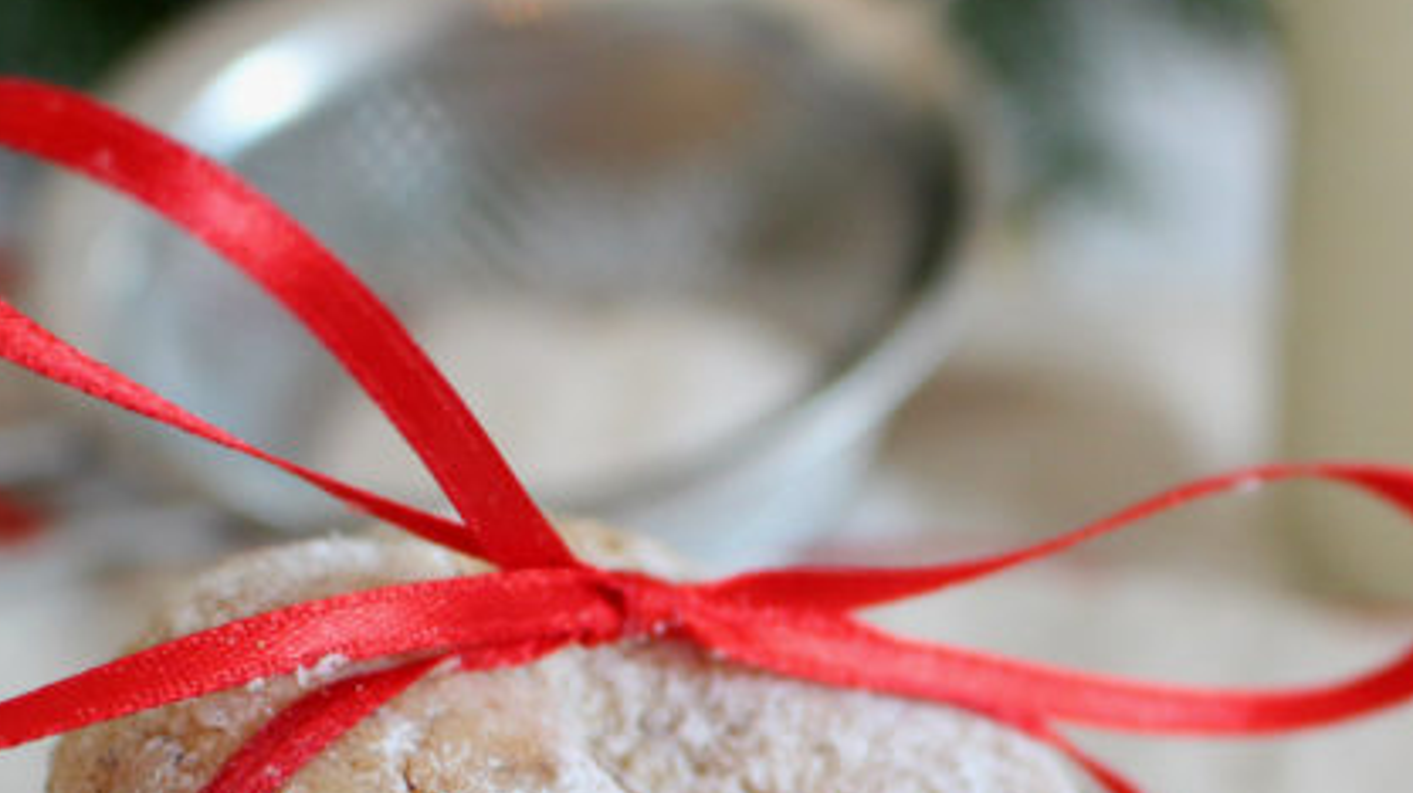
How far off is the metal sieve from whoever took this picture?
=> 14.2 in.
